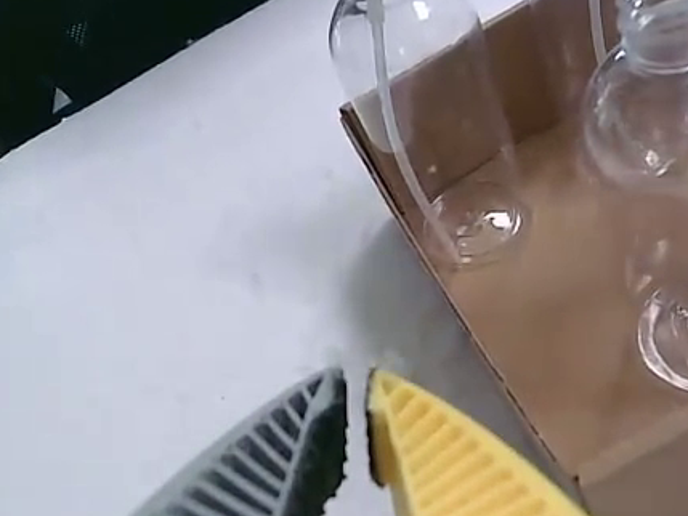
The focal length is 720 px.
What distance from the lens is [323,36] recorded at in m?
0.429

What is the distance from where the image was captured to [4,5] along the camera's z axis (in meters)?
0.596

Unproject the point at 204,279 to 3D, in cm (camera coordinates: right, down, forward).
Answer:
(-6.1, 0.9, 32.3)

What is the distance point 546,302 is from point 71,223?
26.4cm

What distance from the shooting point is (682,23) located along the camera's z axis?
0.437ft

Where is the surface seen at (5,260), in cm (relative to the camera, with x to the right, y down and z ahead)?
(-17.7, 0.1, 39.6)

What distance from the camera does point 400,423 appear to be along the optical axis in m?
0.123

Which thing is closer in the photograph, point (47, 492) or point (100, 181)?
point (47, 492)

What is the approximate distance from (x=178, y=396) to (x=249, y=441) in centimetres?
18.1

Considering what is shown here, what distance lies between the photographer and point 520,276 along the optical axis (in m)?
0.252

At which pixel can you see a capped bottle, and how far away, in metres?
[417,79], 0.206 metres

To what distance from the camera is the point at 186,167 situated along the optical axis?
389mm

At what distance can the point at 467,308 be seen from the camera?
250 millimetres

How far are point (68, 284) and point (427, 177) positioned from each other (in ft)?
0.677

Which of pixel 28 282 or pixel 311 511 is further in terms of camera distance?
pixel 28 282

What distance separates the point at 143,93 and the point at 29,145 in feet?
0.269

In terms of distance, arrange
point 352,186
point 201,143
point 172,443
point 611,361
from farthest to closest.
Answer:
point 201,143
point 352,186
point 172,443
point 611,361

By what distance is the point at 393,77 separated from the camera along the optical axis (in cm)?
20.6
